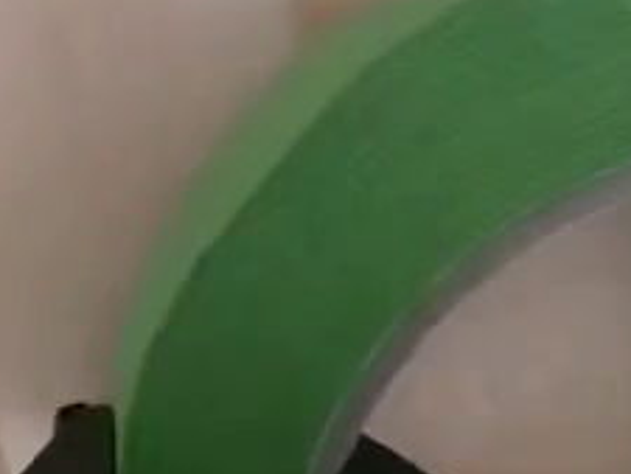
**Question:** Of point (15, 270) and point (265, 220), which is a longer way from the camera?
Options: point (265, 220) | point (15, 270)
**Answer:** point (15, 270)

**Question:** What's the z-distance of point (211, 60) from the camera?
Options: 4 inches | 2 inches | 1 inch
**Answer:** 4 inches

**Question:** Which one is closer to the lens, point (166, 321) or point (567, 287), in this image?
Options: point (166, 321) | point (567, 287)
**Answer:** point (166, 321)

**Question:** Find the depth of point (480, 12). Give it in inches. Roughly is fine.
**Answer:** 3 inches.

